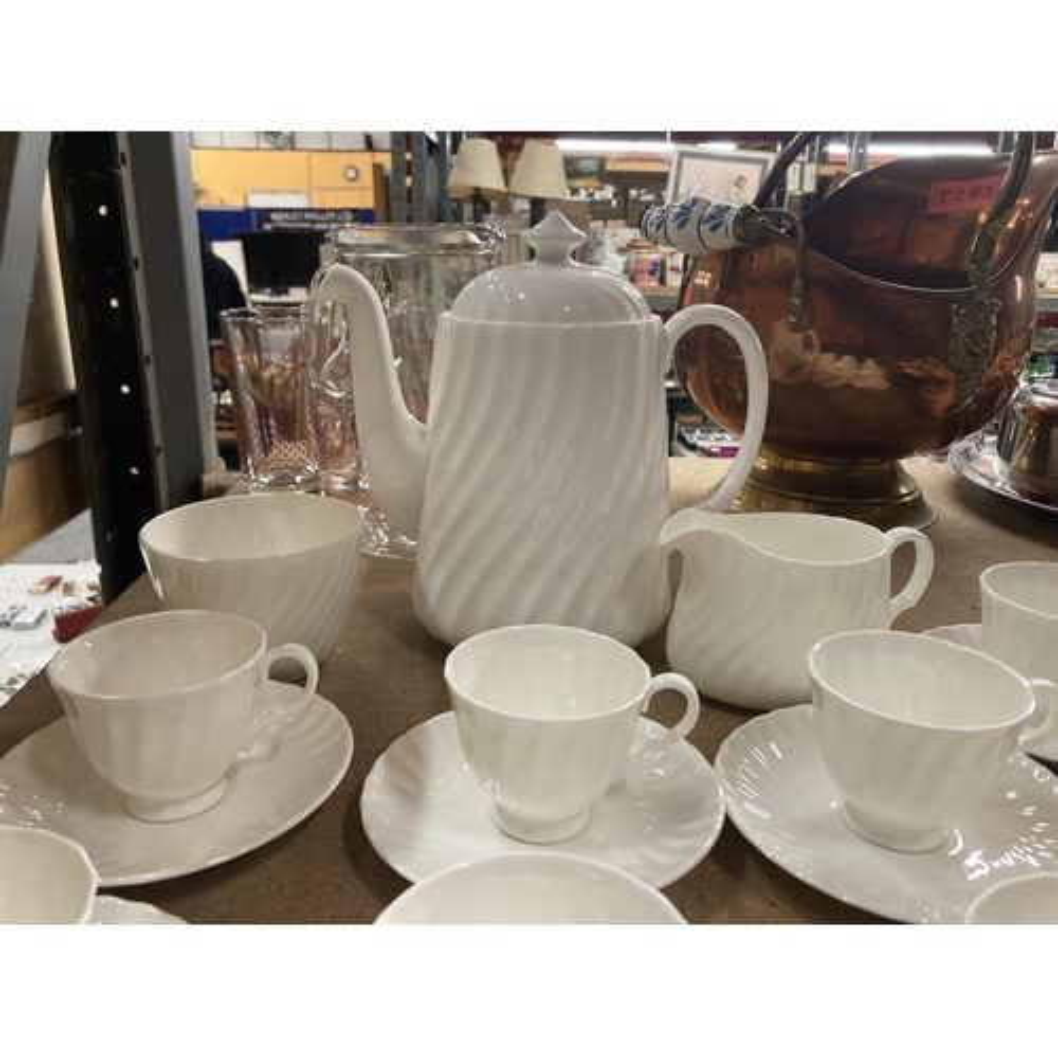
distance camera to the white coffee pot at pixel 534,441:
54.5cm
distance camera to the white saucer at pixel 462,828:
45.8cm
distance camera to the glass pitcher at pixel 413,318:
73.3cm
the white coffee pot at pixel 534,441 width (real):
17.9cm
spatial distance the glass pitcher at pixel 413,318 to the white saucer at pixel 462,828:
36.3cm
